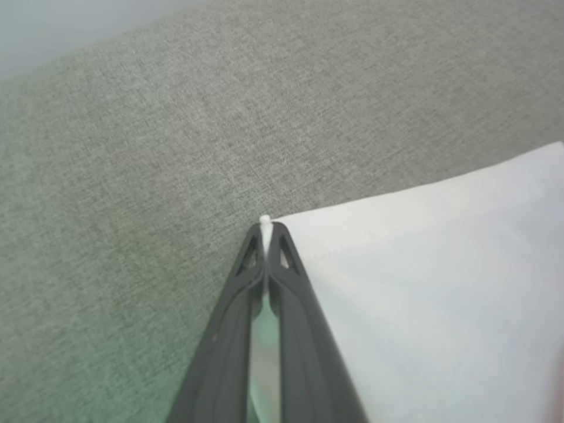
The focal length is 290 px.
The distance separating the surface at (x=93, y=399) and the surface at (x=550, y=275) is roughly 6.9 inches.
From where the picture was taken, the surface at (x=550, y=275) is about 4.6 inches away.
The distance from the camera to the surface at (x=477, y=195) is 5.0 inches.
